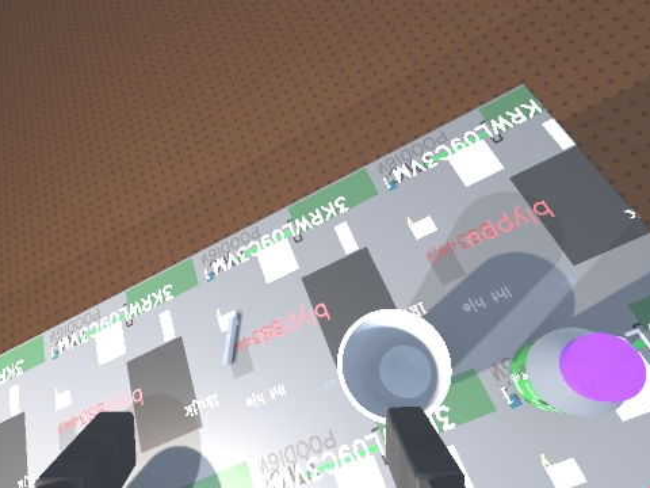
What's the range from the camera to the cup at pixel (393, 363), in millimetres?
About 336 millimetres.
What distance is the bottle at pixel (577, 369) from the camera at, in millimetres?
About 195 millimetres.
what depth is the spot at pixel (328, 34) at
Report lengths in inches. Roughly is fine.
About 57 inches.
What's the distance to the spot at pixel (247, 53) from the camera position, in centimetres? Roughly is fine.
About 154 centimetres.
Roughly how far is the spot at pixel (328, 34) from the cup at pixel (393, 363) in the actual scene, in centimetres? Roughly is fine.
About 141 centimetres.
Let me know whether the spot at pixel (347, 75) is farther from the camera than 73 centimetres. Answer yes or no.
Yes.
